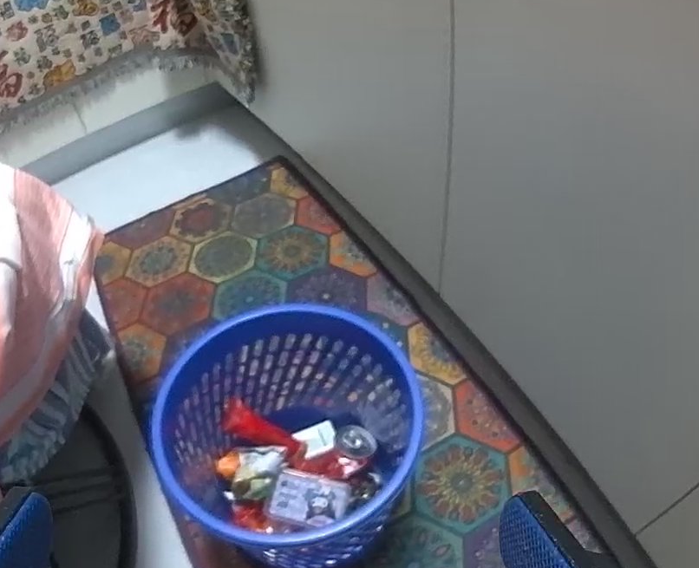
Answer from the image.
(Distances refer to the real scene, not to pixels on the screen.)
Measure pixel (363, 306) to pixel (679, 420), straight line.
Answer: Just about 22.5 inches.
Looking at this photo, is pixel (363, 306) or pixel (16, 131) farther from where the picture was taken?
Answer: Pixel (16, 131), it's more distant.
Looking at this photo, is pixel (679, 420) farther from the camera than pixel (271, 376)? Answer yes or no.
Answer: no
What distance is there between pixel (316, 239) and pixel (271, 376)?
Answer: Straight line: 17.6 inches.
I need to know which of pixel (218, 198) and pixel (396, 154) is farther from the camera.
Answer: Pixel (218, 198) is deeper.
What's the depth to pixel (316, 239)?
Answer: Maybe 40.1 inches.
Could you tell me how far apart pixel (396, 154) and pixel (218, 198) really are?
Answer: ~22.1 inches
